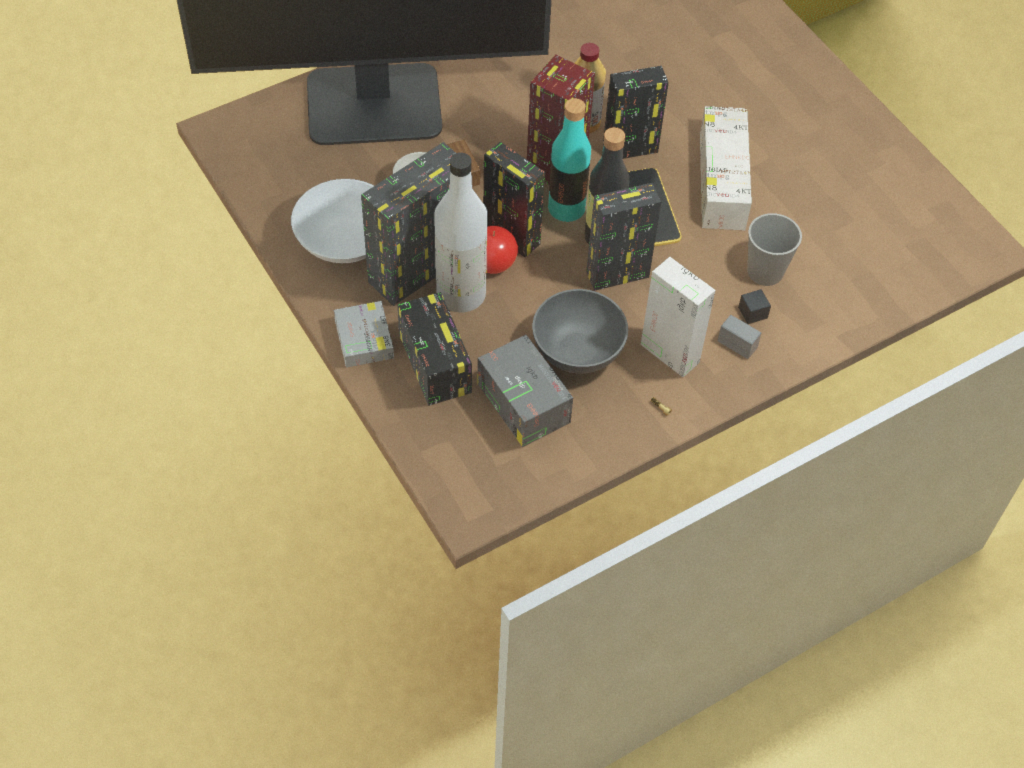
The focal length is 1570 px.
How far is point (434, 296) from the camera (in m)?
2.309
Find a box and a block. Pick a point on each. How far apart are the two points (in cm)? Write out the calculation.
Box: at (435, 348), depth ~ 225.7 cm
Block: at (739, 336), depth ~ 232.8 cm
Difference across the image ~ 44.9 cm
Depth difference = 232.8 - 225.7 = 7.1 cm
Distance = sqrt(difference across the image**2 + depth difference**2) = sqrt(44.9**2 + 7.1**2) = 45.5 cm
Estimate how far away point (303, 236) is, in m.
2.432
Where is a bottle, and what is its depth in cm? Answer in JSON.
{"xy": [570, 166], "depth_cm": 238.7}
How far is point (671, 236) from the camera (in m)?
2.474
